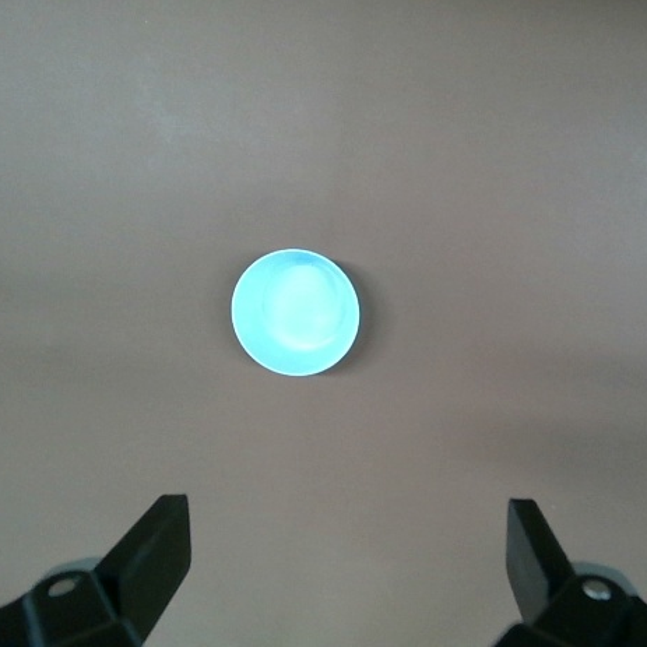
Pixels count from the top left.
gripper opening for the blue bowl: 0.12 metres
